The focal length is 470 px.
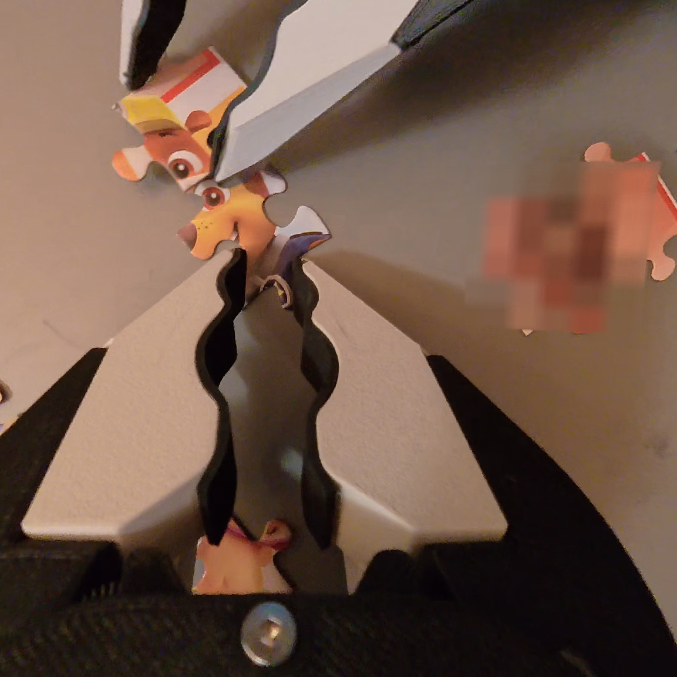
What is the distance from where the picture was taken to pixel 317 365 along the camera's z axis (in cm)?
10.8

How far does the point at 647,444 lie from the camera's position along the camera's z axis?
18.4 centimetres

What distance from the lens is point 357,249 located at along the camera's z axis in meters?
0.159

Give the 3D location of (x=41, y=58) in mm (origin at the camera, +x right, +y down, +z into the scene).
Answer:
(-95, -89, 133)

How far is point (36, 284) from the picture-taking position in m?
0.132

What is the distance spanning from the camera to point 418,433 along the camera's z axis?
8.2 centimetres

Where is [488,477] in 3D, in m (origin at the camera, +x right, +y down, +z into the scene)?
(0.022, 0.020, 0.076)

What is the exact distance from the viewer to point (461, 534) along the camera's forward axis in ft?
0.225

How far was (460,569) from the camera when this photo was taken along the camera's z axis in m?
0.065

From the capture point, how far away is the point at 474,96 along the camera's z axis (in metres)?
0.171

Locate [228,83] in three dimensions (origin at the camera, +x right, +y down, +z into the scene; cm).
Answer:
(-3.6, -8.2, 14.3)

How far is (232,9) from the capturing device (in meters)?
0.149
